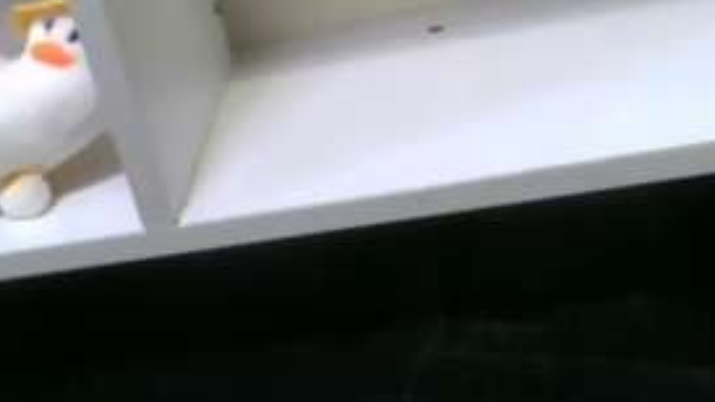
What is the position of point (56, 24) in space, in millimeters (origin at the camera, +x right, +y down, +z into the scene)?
(-123, -72, 337)

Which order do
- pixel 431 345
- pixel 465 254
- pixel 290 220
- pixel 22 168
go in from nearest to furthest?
pixel 290 220
pixel 22 168
pixel 431 345
pixel 465 254

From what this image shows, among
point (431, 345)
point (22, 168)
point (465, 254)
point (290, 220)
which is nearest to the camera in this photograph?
point (290, 220)

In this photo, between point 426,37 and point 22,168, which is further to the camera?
point 426,37

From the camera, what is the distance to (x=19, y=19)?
1.134ft

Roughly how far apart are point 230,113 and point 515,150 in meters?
0.146

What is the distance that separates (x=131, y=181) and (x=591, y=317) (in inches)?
7.68

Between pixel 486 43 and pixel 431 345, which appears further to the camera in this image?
pixel 486 43

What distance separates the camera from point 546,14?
17.63 inches

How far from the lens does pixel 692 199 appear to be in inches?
16.32

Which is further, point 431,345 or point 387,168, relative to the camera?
point 431,345

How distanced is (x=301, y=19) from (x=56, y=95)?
0.191 m

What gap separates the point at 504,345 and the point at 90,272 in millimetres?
212

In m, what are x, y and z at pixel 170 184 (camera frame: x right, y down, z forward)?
(-0.071, -0.006, 0.320)

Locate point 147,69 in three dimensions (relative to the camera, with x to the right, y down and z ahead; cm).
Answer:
(-7.9, -5.0, 31.5)

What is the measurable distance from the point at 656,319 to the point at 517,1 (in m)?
0.196

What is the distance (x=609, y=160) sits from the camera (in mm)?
307

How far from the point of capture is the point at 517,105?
1.170 feet

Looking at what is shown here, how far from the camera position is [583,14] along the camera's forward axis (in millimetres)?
438

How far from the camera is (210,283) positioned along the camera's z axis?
0.431 meters

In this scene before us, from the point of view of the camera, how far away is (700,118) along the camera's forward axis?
32.0cm

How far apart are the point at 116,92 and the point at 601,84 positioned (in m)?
0.196

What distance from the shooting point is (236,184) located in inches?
13.31
